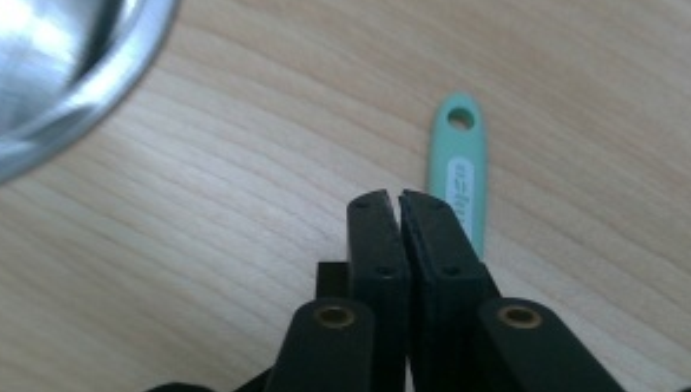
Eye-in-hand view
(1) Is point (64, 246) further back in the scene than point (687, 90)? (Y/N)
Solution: N
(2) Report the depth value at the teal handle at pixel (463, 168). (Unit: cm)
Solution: The teal handle at pixel (463, 168) lies at roughly 13.8 cm from the camera.
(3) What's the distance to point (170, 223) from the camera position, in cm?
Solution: Point (170, 223) has a depth from the camera of 13.4 cm.
